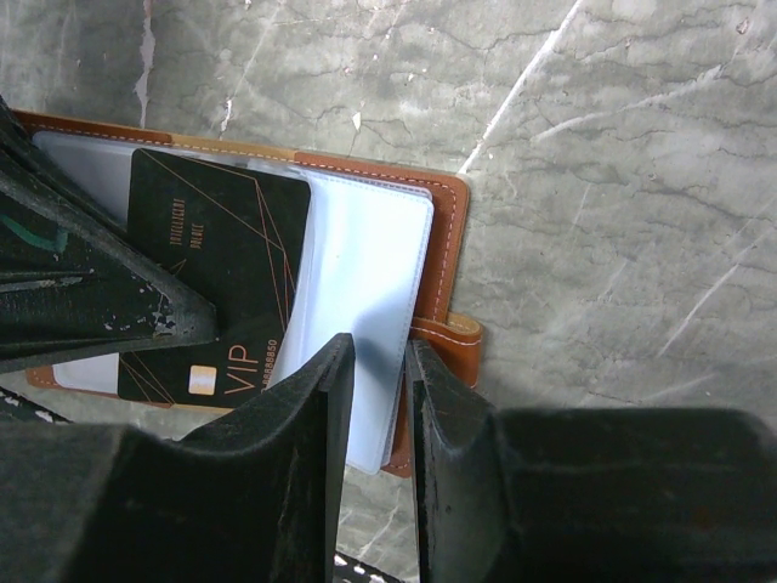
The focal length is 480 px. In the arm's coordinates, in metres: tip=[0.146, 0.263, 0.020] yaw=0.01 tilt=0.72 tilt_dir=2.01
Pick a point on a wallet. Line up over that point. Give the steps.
Wallet: at (454, 334)
Where the gripper would land: (389, 340)
Gap right in the picture ≈ 0.020 m
Gap up in the picture ≈ 0.003 m
Picture right, in the arm's axes = (cos(yaw), sin(yaw)) = (cos(0.01), sin(0.01)) = (1.000, 0.010)
Picture up, in the arm's axes = (-sin(yaw), cos(yaw)) = (-0.010, 1.000)
Move = gap right × picture right + gap up × picture up = 0.020 × (1.000, 0.010) + 0.003 × (-0.010, 1.000) = (0.020, 0.003) m
New position = tip + move = (0.146, 0.263) + (0.020, 0.003) = (0.166, 0.266) m
Distance to move = √(0.020² + 0.003²) = 0.02022 m
Already lined up (within 0.02 m)? 0.02022 ≥ 0.02, so no
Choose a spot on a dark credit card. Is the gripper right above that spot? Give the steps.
Dark credit card: at (222, 225)
Where the gripper would land: (389, 340)
Gap right in the picture ≈ -0.054 m
Gap up in the picture ≈ 0.036 m
Picture right, in the arm's axes = (cos(yaw), sin(yaw)) = (cos(0.01), sin(0.01)) = (1.000, 0.010)
Picture up, in the arm's axes = (-sin(yaw), cos(yaw)) = (-0.010, 1.000)
Move = gap right × picture right + gap up × picture up = -0.054 × (1.000, 0.010) + 0.036 × (-0.010, 1.000) = (-0.054, 0.035) m
New position = tip + move = (0.146, 0.263) + (-0.054, 0.035) = (0.092, 0.298) m
Distance to move = √((-0.054)² + 0.035²) = 0.064 m
Lined up (within 0.02 m)? 0.064 ≥ 0.02, so no
